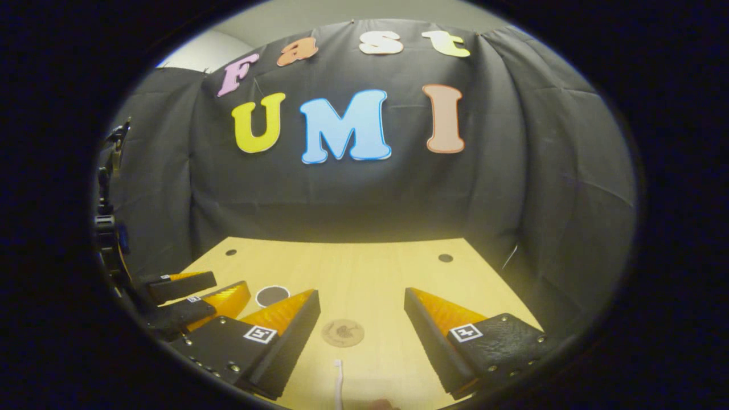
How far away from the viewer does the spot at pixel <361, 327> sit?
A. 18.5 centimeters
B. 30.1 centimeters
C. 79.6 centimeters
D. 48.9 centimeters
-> B
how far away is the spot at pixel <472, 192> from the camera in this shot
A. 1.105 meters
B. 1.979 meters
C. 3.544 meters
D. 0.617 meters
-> D
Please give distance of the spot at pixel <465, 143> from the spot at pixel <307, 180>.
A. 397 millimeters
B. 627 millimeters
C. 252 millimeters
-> B
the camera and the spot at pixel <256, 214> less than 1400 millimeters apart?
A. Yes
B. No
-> A
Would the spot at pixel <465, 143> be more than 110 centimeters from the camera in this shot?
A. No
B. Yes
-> A
